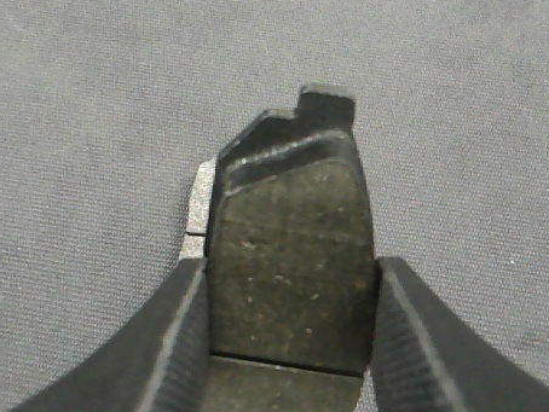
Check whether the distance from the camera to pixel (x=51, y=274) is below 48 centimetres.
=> yes
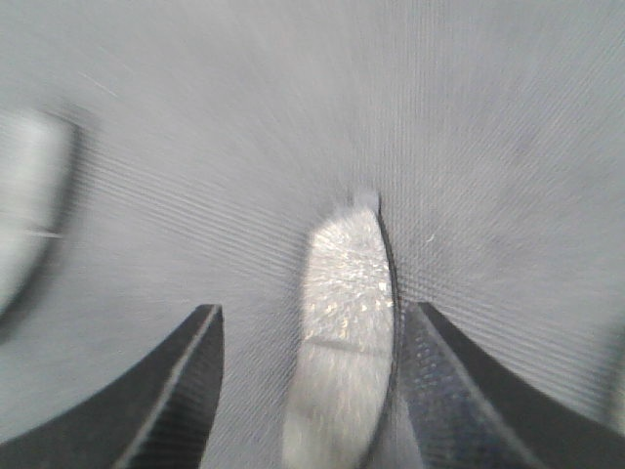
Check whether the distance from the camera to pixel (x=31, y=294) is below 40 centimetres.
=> yes
